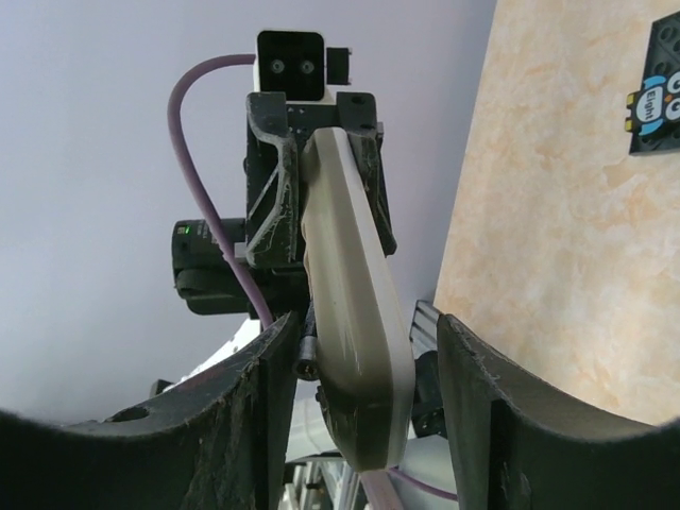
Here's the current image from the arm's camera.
[request] How far is the surface at <200, 118> located from the surface at <443, 429>?
[reply] That's roughly 0.548 metres.
[request] Out of the surface at <677, 334> and the surface at <443, 429>, which one is the farther away?
[reply] It would be the surface at <443, 429>.
[request] Is the surface at <217, 436> nearer to the point the photo was taken from than the surface at <142, 386>? True or false?
[reply] True
